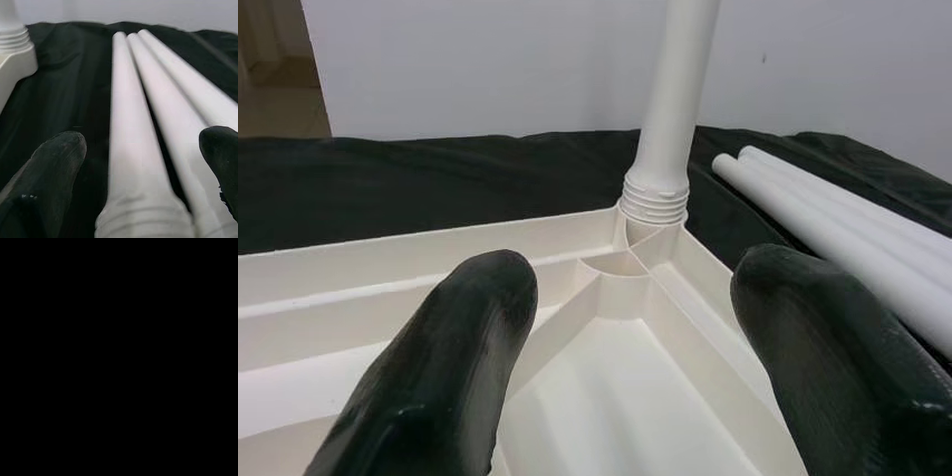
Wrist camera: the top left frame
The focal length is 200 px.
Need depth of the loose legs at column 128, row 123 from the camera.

Depth: 17 cm.

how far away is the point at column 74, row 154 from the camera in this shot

Roughly 8 cm from the viewpoint.

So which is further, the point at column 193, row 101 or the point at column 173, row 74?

The point at column 173, row 74 is further.

